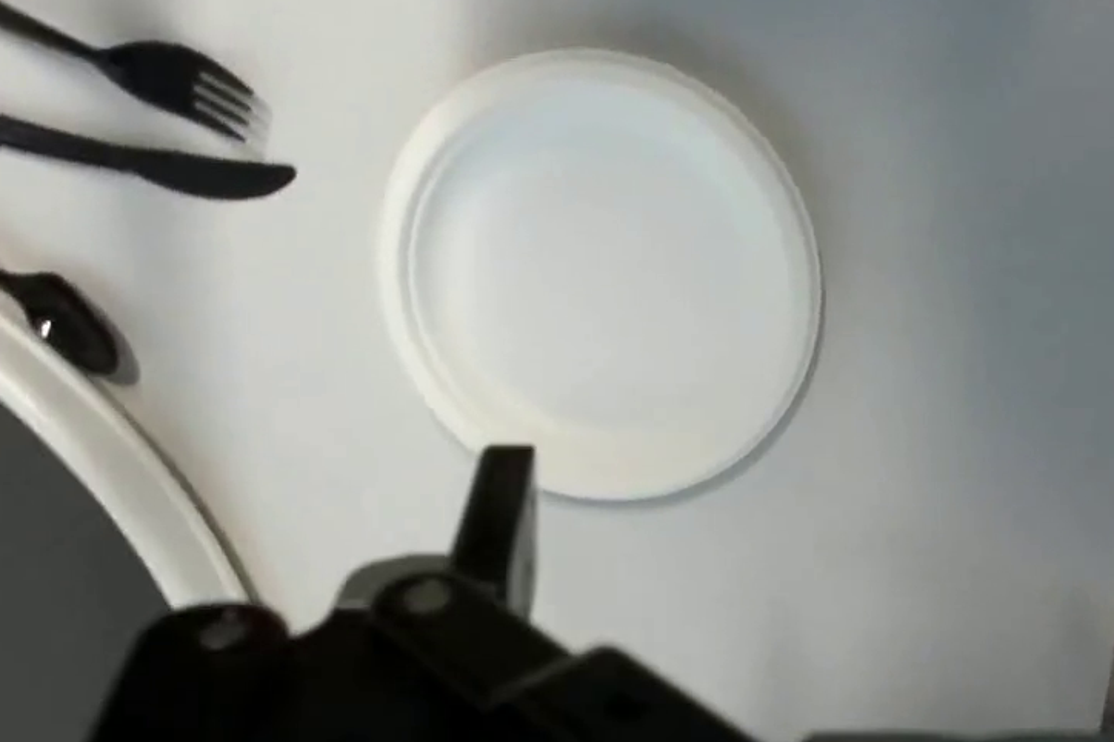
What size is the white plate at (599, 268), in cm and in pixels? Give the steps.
True span ≈ 15.2 cm
Edge pixels: (569, 51), (630, 498)
Apparent span = √((630 − 569)² + (498 − 51)²) = 451 px
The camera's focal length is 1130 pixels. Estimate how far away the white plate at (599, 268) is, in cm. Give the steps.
Depth = focal length × true span / apparent span = 1130 × 15.2 / 451 = 38.1 cm
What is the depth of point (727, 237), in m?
0.363
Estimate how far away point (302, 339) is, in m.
0.422
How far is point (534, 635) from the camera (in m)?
0.110
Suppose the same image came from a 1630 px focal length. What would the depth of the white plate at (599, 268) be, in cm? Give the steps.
Depth = focal length × true span / apparent span = 1630 × 15.2 / 451 = 54.9 cm
